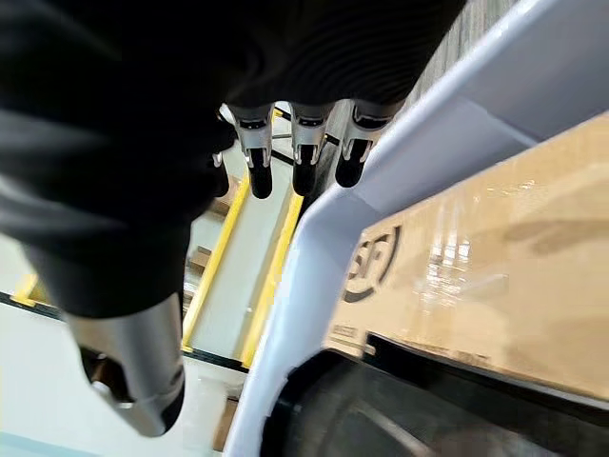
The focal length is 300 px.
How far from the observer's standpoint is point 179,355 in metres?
0.07

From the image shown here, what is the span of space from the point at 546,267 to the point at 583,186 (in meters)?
0.03

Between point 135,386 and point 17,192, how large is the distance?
46 millimetres

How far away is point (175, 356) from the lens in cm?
7.2

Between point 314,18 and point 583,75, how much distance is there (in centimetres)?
17.3

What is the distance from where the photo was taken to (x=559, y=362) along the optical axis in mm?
99

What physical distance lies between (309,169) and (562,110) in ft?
0.46

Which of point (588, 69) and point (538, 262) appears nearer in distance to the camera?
point (538, 262)

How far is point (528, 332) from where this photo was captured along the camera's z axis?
111mm

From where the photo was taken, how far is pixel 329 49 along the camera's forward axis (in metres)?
0.06

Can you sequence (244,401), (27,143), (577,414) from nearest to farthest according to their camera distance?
(27,143) → (577,414) → (244,401)

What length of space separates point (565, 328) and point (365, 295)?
12.1 cm

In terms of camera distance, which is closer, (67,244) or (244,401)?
(67,244)

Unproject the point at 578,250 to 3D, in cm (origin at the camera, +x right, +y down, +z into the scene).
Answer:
(10.1, 0.3, 10.4)

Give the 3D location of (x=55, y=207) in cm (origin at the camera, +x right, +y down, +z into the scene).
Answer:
(-3.5, -0.5, 4.5)

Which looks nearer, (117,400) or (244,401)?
(117,400)

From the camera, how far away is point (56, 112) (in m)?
0.04

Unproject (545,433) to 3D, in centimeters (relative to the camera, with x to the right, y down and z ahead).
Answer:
(8.9, 6.6, 10.3)

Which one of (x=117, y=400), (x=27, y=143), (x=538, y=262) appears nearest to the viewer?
(x=27, y=143)

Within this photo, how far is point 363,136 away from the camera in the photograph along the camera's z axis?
11.9 cm

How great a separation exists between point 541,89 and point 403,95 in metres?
0.14

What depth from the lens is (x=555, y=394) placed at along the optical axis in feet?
0.32

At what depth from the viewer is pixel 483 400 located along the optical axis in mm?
125
